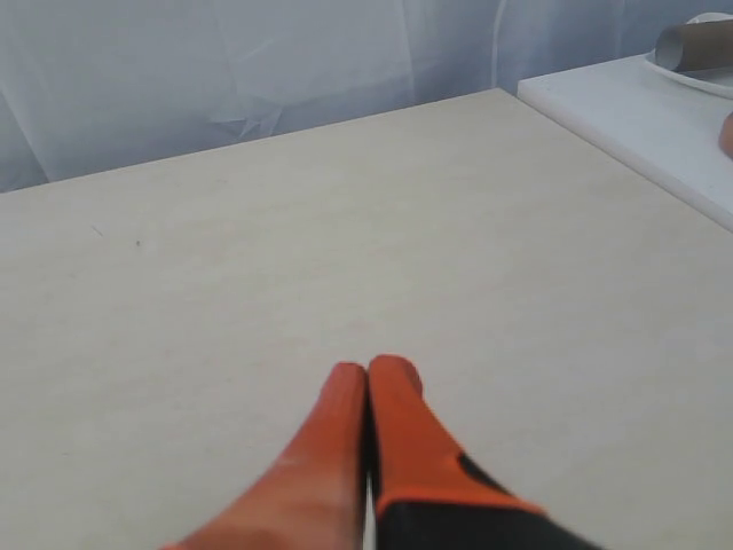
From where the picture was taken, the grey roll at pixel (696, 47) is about 0.603 m away.
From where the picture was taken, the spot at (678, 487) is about 0.277 m away.
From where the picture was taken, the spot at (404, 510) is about 0.067 m away.
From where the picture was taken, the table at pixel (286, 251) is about 0.477 m away.
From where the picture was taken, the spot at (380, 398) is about 0.098 m away.
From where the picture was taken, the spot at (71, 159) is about 0.668 m away.
